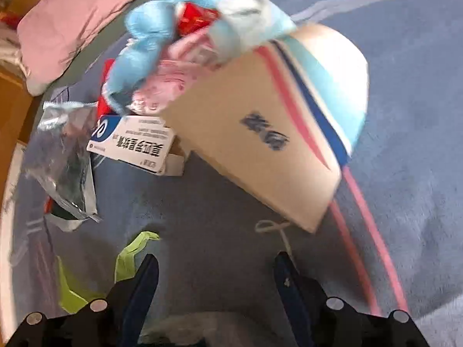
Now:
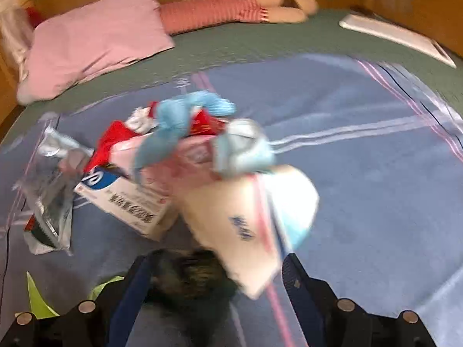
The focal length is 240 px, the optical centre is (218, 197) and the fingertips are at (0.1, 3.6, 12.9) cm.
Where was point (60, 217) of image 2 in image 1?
[77, 184]
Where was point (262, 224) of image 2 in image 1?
[297, 116]
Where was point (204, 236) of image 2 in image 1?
[214, 158]
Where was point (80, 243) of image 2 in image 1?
[105, 204]
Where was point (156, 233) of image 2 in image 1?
[171, 165]
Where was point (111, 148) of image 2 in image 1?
[103, 89]
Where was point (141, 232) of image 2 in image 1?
[152, 170]
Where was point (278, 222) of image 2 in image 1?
[320, 108]
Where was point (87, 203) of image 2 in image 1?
[104, 158]
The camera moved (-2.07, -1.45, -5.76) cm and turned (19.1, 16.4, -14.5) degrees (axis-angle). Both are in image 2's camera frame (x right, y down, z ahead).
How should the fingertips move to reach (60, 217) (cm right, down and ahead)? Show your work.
Match in image 1: (77, 184)
Lens distortion: too large to triangulate
Depth by eye ~ 21.9 cm
Right of the camera ~ -17.3 cm
Down from the camera ~ 2.1 cm
From the fingertips = (right, down, depth) - fingertips = (-17.3, 2.1, 21.9) - (0.1, 3.6, 12.9) = (-17.4, -1.5, 9.0) cm
Between the fingers? no
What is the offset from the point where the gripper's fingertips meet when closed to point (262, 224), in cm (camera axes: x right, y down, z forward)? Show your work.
Match in image 1: (297, 116)
Lens distortion: too large to triangulate
Depth by eye ~ 16.3 cm
Right of the camera = (x - centre x) * depth / focal length = (262 - 218) * 16.3 / 240 = 3.0 cm
Down from the camera = (y - centre y) * depth / focal length = (224 - 197) * 16.3 / 240 = 1.8 cm
From the fingertips = (right, down, depth) - fingertips = (3.0, 1.8, 16.3) - (0.1, 3.6, 12.9) = (2.9, -1.8, 3.4) cm
Between the fingers? no
